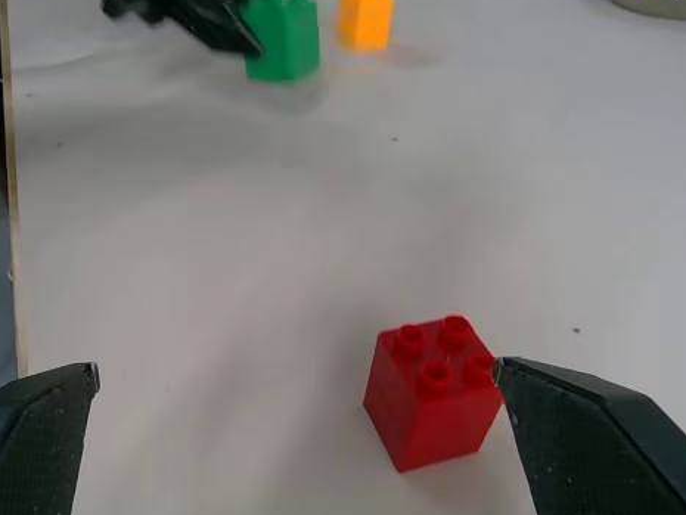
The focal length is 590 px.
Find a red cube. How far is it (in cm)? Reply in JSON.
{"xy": [434, 399], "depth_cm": 16.4}
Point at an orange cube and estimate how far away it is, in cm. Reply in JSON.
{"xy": [365, 15], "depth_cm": 42.2}
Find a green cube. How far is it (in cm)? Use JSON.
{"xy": [283, 22], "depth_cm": 33.2}
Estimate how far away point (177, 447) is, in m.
0.193
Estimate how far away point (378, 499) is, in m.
0.182
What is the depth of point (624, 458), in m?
0.069
